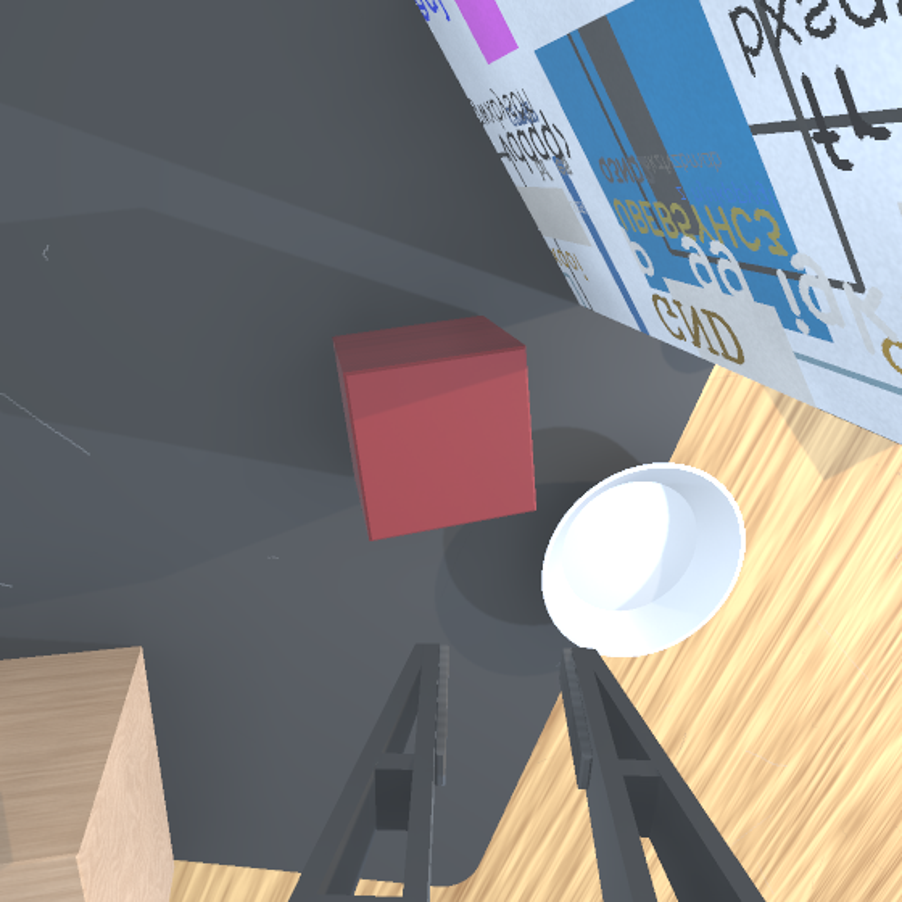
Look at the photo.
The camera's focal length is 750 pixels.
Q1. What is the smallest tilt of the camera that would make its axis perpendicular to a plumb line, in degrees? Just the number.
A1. 67

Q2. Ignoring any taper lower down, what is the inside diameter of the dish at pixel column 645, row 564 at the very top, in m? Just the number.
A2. 0.062

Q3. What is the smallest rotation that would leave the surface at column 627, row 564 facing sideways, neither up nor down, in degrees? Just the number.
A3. 90

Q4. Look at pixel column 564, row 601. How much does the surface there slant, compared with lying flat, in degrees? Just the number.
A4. 51

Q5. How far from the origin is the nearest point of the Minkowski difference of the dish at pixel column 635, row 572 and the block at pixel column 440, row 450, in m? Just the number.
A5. 0.023

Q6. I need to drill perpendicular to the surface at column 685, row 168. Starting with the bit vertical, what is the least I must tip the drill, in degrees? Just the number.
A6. 90

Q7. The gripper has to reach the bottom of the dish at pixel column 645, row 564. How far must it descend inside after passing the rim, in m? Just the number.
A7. 0.011

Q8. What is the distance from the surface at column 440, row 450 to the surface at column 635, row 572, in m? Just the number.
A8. 0.099

